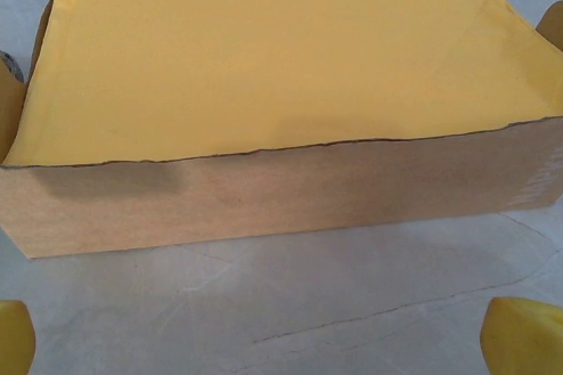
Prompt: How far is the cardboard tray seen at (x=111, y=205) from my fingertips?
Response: approximately 62 mm

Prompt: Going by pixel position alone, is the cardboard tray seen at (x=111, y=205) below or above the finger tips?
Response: above

